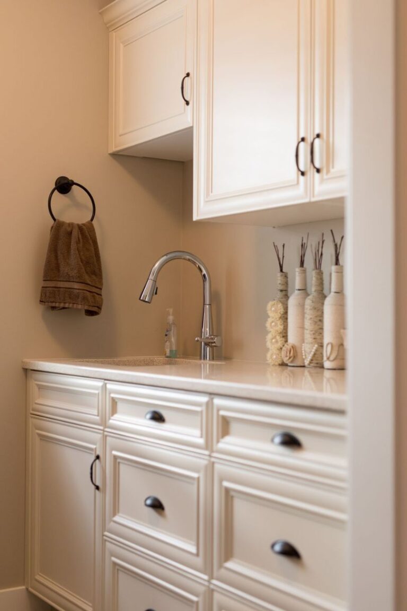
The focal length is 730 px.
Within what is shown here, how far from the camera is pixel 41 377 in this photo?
2600mm

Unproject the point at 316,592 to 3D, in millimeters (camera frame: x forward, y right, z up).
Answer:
(1489, 232, -588)

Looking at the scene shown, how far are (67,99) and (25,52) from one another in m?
0.22

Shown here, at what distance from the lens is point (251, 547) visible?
166 cm

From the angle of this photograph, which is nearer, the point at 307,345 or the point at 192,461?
the point at 192,461

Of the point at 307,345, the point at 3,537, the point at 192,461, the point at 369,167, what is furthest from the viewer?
the point at 3,537

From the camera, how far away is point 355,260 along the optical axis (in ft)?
4.01

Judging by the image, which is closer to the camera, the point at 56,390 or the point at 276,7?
the point at 276,7

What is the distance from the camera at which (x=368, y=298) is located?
3.96 feet

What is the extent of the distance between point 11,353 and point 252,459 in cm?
130

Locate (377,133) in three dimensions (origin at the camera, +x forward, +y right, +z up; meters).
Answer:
(1.19, 0.29, 0.28)

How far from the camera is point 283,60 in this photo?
202cm

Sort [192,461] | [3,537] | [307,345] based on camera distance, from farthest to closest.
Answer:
1. [3,537]
2. [307,345]
3. [192,461]

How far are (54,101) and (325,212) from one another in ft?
3.98

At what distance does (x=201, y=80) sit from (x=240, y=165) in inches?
14.3

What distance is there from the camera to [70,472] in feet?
7.94

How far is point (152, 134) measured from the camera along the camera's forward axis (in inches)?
104

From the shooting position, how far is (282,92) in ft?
6.64

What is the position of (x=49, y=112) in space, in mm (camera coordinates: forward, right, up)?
(2756, -586, 731)

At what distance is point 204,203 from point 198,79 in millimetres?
410

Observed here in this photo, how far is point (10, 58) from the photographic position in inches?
105

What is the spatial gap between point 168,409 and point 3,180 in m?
1.20

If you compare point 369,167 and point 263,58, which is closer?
point 369,167
